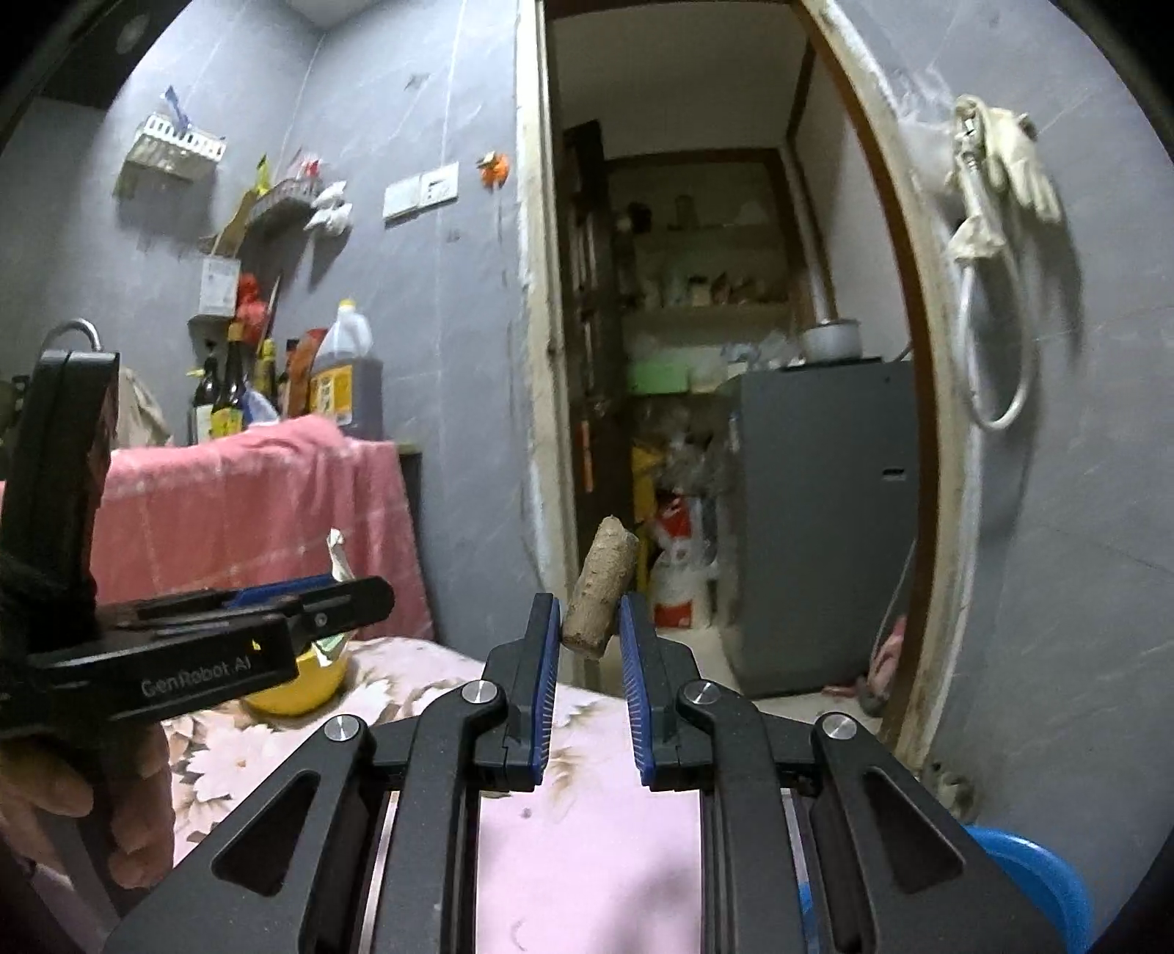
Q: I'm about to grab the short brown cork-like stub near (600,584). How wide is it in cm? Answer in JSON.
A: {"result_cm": 1.3}
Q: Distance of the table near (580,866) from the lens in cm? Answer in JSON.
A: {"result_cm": 17.4}
